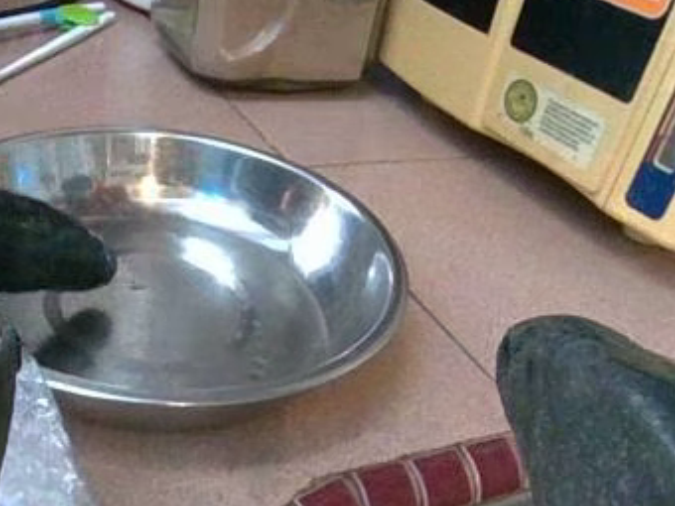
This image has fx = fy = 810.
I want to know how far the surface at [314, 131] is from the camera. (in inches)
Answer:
About 16.9 in.
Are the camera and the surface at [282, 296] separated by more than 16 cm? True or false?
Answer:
True.
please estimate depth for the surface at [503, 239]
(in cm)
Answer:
About 36.8 cm.
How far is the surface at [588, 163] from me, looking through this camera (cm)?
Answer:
About 36.2 cm.
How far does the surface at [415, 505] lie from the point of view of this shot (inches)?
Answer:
About 9.0 in.
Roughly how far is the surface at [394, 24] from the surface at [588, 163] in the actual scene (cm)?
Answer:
About 16.0 cm.
